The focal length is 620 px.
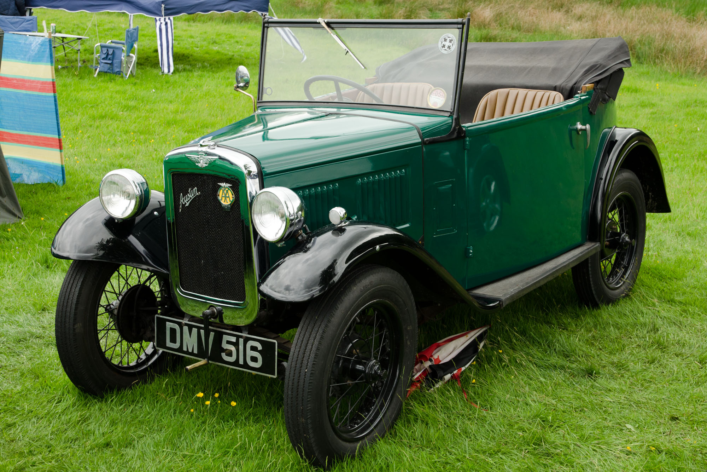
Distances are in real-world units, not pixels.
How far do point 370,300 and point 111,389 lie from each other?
1.46m

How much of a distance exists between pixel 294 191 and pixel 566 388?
1.73 metres

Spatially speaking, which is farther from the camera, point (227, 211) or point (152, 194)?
point (152, 194)

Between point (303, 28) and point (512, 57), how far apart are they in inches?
80.5

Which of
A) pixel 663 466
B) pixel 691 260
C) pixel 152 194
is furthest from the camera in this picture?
pixel 691 260

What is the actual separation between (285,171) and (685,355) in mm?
2519

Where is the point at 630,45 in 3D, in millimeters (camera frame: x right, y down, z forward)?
(6040, -4159, 13523)

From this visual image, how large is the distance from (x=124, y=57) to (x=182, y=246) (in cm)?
1078

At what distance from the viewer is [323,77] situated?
347 cm

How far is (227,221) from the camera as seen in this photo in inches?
101

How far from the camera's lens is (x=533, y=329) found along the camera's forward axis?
3787 mm

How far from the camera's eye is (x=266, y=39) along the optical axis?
3586 mm

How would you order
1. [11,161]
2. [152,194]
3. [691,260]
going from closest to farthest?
[152,194] < [691,260] < [11,161]

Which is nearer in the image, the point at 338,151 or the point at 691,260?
the point at 338,151

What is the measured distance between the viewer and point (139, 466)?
2533 millimetres

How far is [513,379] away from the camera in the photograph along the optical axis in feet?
10.5

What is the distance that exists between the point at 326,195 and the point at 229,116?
704 cm

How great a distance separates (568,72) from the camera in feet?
13.9

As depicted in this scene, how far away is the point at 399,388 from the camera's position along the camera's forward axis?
108 inches

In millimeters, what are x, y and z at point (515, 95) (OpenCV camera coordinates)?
(1132, -982, 4332)

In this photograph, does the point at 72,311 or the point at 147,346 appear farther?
the point at 147,346

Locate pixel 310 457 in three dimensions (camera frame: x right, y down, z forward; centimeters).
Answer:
(-17, 86, 240)

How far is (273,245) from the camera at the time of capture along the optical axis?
255 centimetres
